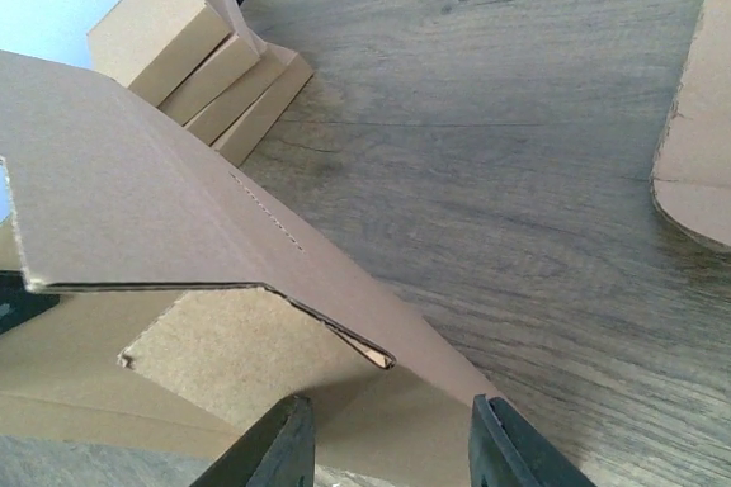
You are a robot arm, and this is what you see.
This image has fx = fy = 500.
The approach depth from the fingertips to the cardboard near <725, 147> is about twenty centimetres.
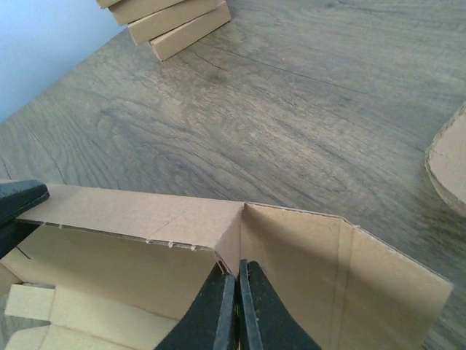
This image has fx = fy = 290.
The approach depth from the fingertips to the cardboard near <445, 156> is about thirteen centimetres.
